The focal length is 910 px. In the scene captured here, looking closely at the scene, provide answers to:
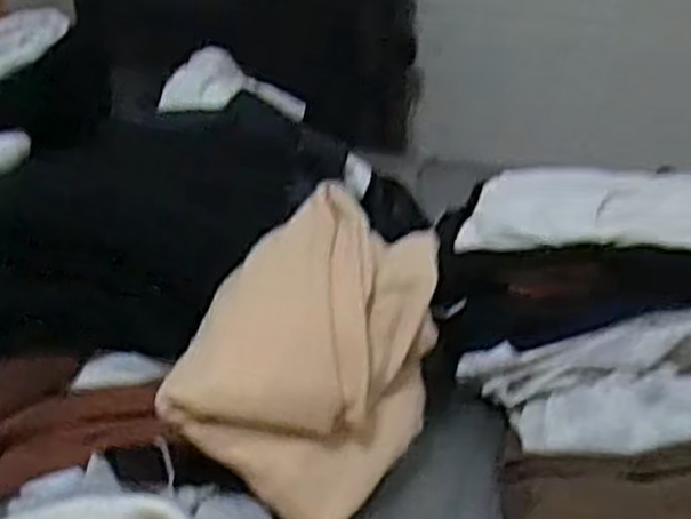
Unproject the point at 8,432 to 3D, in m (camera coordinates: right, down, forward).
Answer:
(-0.256, 0.132, 0.664)

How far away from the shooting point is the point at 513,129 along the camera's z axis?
167.9 cm

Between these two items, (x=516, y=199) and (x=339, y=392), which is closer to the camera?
(x=339, y=392)

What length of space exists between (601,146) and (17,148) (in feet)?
3.570

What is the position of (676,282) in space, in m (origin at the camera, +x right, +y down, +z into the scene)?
(0.247, 0.019, 0.720)

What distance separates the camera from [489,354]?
732 millimetres

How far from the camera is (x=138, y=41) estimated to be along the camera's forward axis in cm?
138.2

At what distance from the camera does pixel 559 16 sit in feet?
5.245

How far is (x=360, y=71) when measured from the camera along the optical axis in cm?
136.8

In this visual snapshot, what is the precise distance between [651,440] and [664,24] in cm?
104.3

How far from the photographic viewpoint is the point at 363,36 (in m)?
1.359

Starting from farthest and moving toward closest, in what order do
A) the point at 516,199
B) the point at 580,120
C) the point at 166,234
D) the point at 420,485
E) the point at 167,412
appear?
1. the point at 580,120
2. the point at 516,199
3. the point at 166,234
4. the point at 420,485
5. the point at 167,412

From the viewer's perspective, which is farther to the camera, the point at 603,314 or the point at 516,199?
the point at 516,199

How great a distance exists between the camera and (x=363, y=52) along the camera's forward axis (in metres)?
1.364

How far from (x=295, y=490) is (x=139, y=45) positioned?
3.136 feet

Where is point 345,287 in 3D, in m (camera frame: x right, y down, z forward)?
(-0.001, 0.020, 0.634)

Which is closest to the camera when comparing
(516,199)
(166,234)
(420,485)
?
(420,485)

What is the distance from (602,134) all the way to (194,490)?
1172 mm

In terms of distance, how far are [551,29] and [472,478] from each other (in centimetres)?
111.3

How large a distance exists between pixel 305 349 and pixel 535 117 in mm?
1148

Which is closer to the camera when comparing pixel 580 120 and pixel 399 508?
pixel 399 508

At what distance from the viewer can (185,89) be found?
119.5 cm

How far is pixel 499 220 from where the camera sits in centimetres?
82.7
